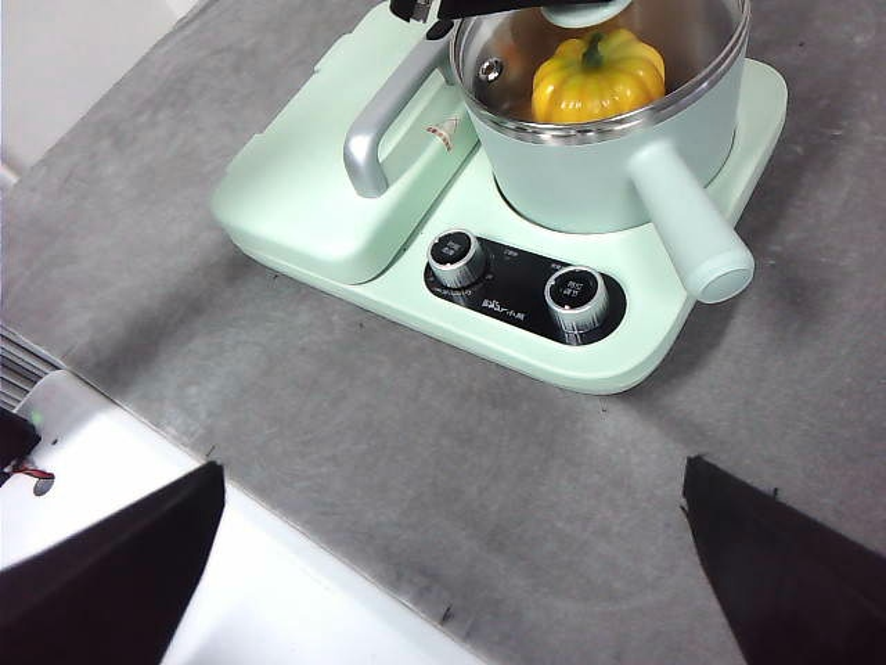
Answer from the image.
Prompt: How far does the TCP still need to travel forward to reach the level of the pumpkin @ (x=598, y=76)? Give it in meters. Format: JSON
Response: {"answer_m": 0.298}

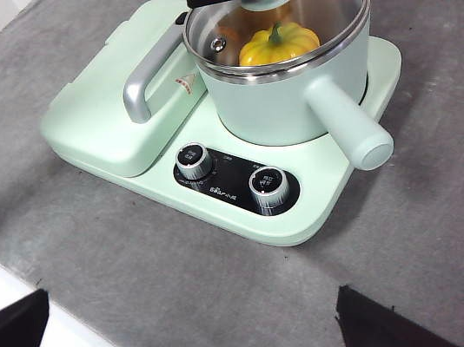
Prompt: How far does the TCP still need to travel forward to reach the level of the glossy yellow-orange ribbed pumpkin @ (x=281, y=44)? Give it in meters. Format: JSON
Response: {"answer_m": 0.304}

